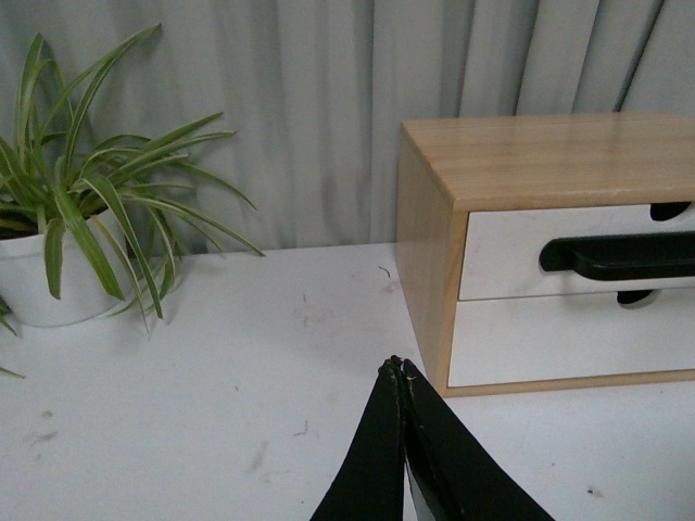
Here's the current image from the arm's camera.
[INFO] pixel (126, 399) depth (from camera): 432 millimetres
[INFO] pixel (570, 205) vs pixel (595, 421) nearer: pixel (570, 205)
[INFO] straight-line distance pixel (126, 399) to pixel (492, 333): 361 millimetres
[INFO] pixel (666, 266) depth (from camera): 317 millimetres
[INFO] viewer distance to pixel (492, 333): 378 millimetres
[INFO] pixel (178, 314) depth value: 552 millimetres
